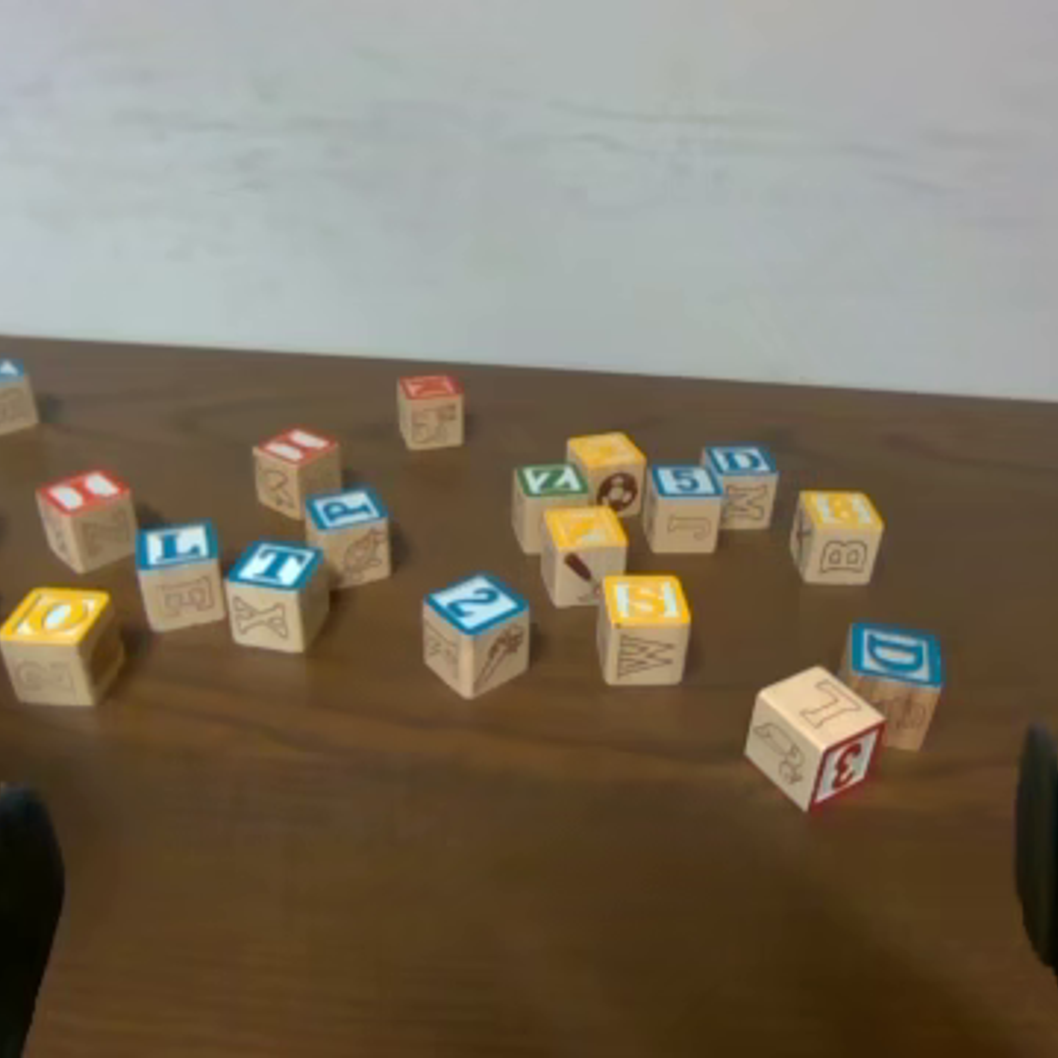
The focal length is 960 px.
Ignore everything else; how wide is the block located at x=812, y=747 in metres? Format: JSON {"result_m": 0.043}
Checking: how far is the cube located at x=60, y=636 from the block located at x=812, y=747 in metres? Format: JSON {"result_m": 0.252}
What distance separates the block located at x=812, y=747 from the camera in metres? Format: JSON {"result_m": 0.294}
